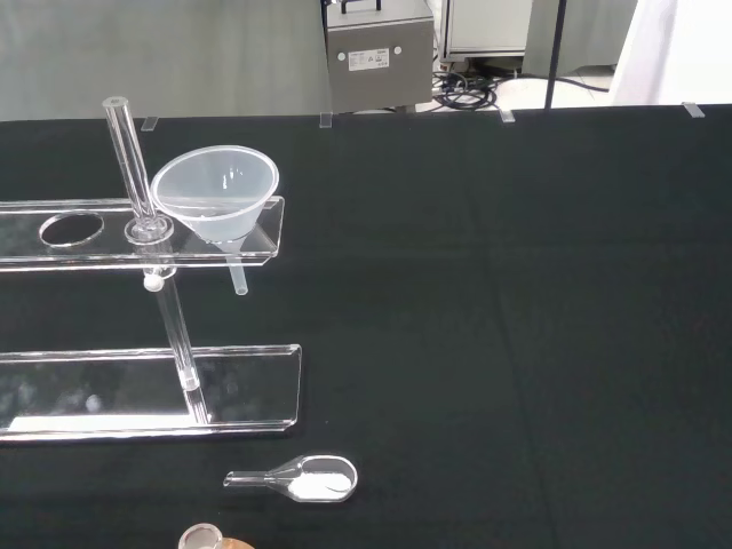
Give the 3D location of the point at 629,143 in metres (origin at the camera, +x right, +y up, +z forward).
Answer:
(0.367, 0.187, 0.994)

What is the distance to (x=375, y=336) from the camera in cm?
69.9

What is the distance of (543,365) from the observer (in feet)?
2.202

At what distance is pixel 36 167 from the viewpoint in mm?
944

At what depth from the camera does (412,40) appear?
1.965 m

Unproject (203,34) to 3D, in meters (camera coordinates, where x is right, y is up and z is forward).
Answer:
(-0.279, 0.405, 1.180)

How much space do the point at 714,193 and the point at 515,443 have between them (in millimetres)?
495

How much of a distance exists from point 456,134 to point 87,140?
0.527m

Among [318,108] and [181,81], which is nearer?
[181,81]

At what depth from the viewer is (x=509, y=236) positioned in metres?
0.828

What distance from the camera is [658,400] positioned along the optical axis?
2.094ft

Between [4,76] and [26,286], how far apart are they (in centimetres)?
52.1

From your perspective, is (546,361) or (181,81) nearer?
(546,361)

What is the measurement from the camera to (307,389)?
648 millimetres

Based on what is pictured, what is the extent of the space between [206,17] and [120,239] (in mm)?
766

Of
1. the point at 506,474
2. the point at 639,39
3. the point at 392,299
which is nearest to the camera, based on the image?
the point at 506,474

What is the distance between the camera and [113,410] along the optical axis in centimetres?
63.0

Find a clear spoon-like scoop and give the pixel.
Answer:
(307, 478)
